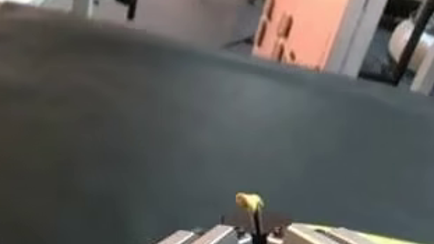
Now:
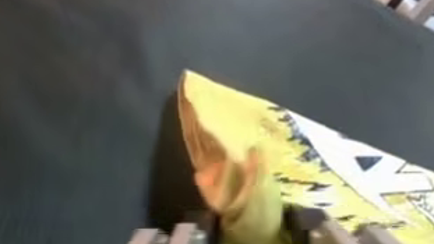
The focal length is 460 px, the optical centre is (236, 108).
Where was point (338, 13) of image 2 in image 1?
[334, 112]
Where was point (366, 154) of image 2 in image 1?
out of view
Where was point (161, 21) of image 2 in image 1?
[153, 188]
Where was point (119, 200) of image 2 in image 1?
out of view
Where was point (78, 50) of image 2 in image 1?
out of view
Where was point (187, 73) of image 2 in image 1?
out of view
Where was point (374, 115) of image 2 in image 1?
[385, 222]
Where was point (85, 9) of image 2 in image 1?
[79, 200]
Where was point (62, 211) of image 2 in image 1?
out of view
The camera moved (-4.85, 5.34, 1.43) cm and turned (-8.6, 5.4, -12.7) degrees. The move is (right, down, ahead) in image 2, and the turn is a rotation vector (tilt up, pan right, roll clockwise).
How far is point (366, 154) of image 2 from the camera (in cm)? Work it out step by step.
Match in image 1: out of view, so can't triangulate
Estimated depth ≈ 31.2 cm
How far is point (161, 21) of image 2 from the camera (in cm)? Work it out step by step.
Match in image 1: (153, 188)
Lens distortion: small
With the camera's turn undone = (153, 188) rotated by (8.6, -5.4, 12.7) degrees = (101, 95)
Shift in y = 95 - 21 = 74 px
Pixels from centre = 95 - 108 = -13 px
Depth = (focal length × move down - pixels from centre × move ahead) / shift = (460 × 5.34 - (-13) × 1.43) / 74 = (2456.4 - (-18.59)) / 74 = 2474.99 / 74 = 33.4 cm
